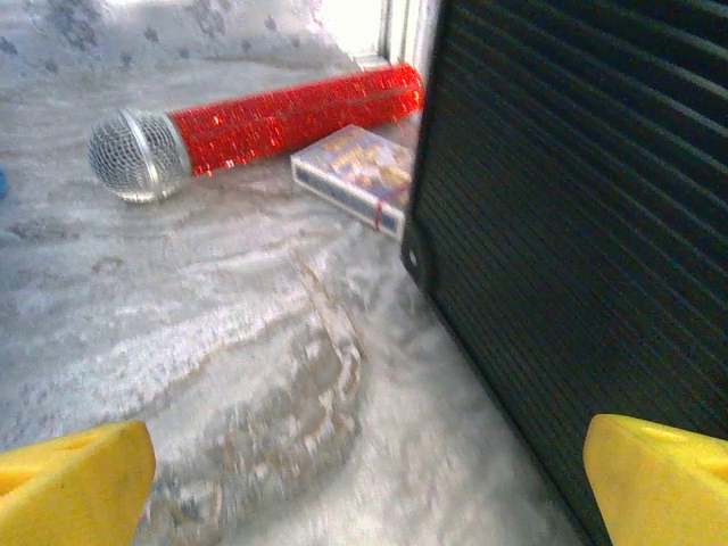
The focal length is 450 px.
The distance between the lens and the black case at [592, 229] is 109 mm.
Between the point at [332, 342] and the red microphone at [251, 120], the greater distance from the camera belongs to the red microphone at [251, 120].
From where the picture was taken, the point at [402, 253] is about 213 mm away.
